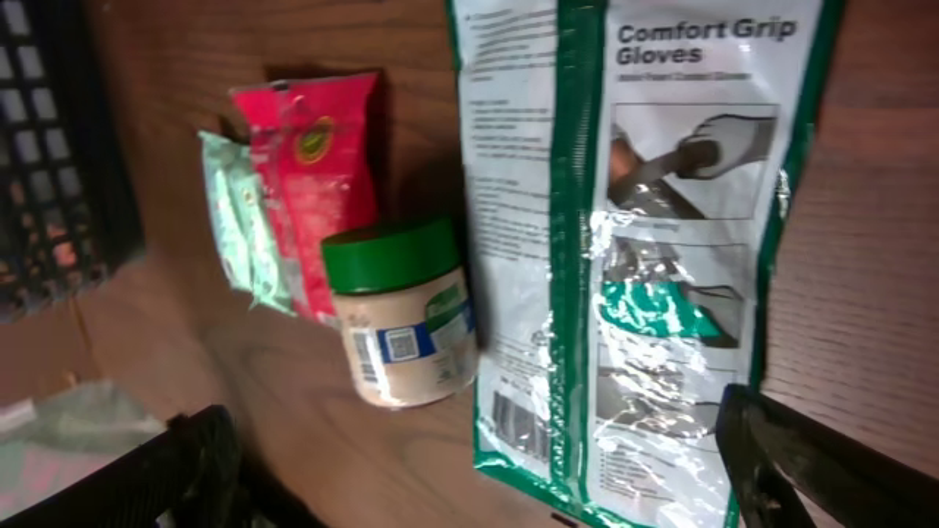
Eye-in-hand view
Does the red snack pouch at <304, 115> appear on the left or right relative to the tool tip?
left
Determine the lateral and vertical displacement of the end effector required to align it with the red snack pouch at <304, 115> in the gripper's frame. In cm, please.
9.3 centimetres to the left, 3.5 centimetres up
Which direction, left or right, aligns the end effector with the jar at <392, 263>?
left
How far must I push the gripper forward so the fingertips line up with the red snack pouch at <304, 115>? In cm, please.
20.9 centimetres
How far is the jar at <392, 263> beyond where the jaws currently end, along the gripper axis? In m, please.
0.120 metres
